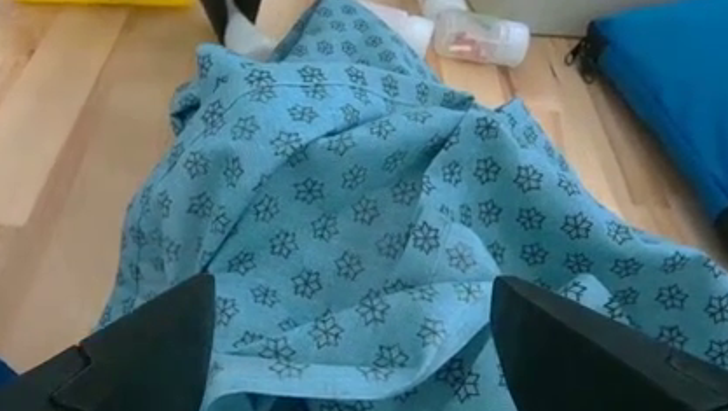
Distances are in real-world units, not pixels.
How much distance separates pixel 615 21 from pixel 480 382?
365 mm

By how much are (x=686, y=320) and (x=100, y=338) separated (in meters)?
0.193

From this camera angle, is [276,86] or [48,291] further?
[48,291]

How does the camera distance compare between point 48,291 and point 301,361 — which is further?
point 48,291

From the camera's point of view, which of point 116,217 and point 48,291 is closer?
point 48,291

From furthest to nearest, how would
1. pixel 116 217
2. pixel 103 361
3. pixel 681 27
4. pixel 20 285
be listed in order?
1. pixel 681 27
2. pixel 116 217
3. pixel 20 285
4. pixel 103 361

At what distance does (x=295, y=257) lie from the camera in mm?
181

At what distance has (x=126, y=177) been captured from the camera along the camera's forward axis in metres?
0.297

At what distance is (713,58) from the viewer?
383mm

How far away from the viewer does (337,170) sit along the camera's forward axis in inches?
6.99

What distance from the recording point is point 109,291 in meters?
0.252

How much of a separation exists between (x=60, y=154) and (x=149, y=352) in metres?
0.272

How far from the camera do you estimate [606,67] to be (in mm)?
433

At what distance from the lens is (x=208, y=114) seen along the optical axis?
0.600 ft

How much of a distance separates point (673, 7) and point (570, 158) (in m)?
0.145

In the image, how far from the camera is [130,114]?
0.328 metres

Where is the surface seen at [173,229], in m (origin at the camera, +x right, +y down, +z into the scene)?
(-0.063, 0.008, 0.182)

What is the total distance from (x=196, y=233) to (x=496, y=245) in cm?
10.5

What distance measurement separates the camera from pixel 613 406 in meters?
0.075

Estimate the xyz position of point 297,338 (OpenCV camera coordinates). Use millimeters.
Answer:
(-19, 37, 155)

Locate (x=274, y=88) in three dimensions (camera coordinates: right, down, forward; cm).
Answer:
(-2.9, -3.7, 18.0)

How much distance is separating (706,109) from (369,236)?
28.3cm

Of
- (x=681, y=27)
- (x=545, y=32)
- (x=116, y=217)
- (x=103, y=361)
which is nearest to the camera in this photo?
(x=103, y=361)
